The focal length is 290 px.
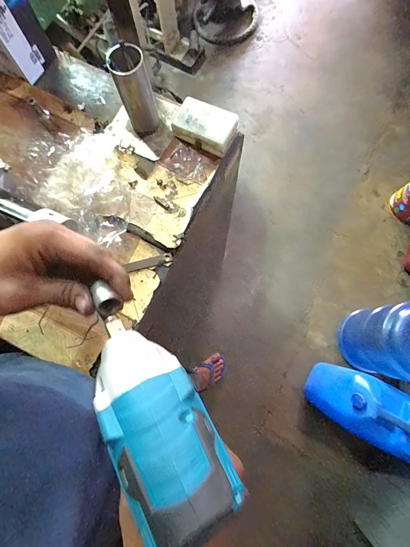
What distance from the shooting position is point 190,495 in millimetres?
135

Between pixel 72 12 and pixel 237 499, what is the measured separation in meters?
1.60

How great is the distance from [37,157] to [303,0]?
83.01 inches

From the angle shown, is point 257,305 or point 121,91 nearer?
point 121,91

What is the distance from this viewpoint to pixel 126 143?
0.51 meters

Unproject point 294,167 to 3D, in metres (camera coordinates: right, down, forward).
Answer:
(0.457, -0.541, 1.462)

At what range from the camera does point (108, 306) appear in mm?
237

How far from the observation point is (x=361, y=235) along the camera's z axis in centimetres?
138.9

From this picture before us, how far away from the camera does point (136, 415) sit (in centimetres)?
15.7

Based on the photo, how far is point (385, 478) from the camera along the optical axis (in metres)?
1.05

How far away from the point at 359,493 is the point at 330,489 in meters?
0.12

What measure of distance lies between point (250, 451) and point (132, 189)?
126.4 cm

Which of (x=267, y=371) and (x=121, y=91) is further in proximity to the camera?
(x=267, y=371)

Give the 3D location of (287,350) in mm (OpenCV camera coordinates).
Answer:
(375, 346, 1297)

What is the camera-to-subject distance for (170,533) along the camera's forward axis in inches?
5.03

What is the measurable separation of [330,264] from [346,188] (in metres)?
0.42

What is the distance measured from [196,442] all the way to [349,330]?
46.43 inches

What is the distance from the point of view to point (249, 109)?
1.54m

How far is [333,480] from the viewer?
3.835 ft

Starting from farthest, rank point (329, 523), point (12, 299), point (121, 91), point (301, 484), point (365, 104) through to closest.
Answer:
point (365, 104) > point (301, 484) > point (329, 523) > point (121, 91) > point (12, 299)

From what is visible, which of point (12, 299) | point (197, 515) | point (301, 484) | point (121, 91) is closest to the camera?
point (197, 515)

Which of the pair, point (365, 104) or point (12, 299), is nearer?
point (12, 299)

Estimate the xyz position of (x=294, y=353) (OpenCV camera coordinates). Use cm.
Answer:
(40.1, 35.9, 129.3)
